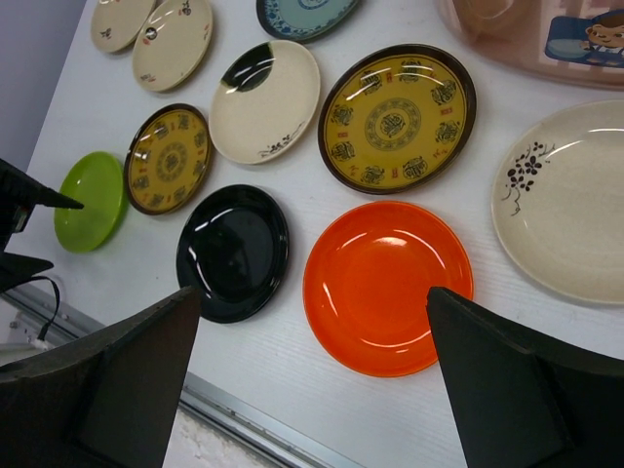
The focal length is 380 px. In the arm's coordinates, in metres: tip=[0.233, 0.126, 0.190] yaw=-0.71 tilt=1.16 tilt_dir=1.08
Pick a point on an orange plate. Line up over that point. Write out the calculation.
Orange plate: at (388, 288)
Where the gripper would land: (420, 318)
Offset right in the image ~ -0.026 m
Offset up in the image ~ 0.026 m
Image right, in the arm's axes = (cos(yaw), sin(yaw)) = (cos(-0.71), sin(-0.71)) = (0.758, -0.652)
Image up, in the arm's axes = (-sin(yaw), cos(yaw)) = (0.652, 0.758)
Move = offset right * image right + offset up * image up = -0.026 * (0.758, -0.652) + 0.026 * (0.652, 0.758) = (-0.003, 0.037) m
New position = tip + move = (0.233, 0.126) + (-0.003, 0.037) = (0.230, 0.163) m
Distance to move = sqrt((-0.003)**2 + 0.037**2) = 0.037 m
Lined up before the move (within 0.02 m)? 0.037 >= 0.02, so no
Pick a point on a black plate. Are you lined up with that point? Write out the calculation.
Black plate: at (232, 252)
Where the gripper would land: (420, 318)
Offset right in the image ~ -0.196 m
Offset up in the image ~ 0.077 m
Image right, in the arm's axes = (cos(yaw), sin(yaw)) = (cos(-0.71), sin(-0.71)) = (0.758, -0.652)
Image up, in the arm's axes = (-sin(yaw), cos(yaw)) = (0.652, 0.758)
Move = offset right * image right + offset up * image up = -0.196 * (0.758, -0.652) + 0.077 * (0.652, 0.758) = (-0.098, 0.186) m
New position = tip + move = (0.233, 0.126) + (-0.098, 0.186) = (0.135, 0.312) m
Distance to move = sqrt((-0.098)**2 + 0.186**2) = 0.210 m
Lined up (within 0.02 m)? 0.210 >= 0.02, so no
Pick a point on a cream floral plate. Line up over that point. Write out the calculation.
Cream floral plate: at (570, 214)
Where the gripper would land: (420, 318)
Offset right in the image ~ 0.118 m
Offset up in the image ~ 0.071 m
Image right, in the arm's axes = (cos(yaw), sin(yaw)) = (cos(-0.71), sin(-0.71)) = (0.758, -0.652)
Image up, in the arm's axes = (-sin(yaw), cos(yaw)) = (0.652, 0.758)
Move = offset right * image right + offset up * image up = 0.118 * (0.758, -0.652) + 0.071 * (0.652, 0.758) = (0.136, -0.023) m
New position = tip + move = (0.233, 0.126) + (0.136, -0.023) = (0.369, 0.103) m
Distance to move = sqrt(0.136**2 + (-0.023)**2) = 0.138 m
Lined up before the move (within 0.02 m)? 0.138 >= 0.02, so no
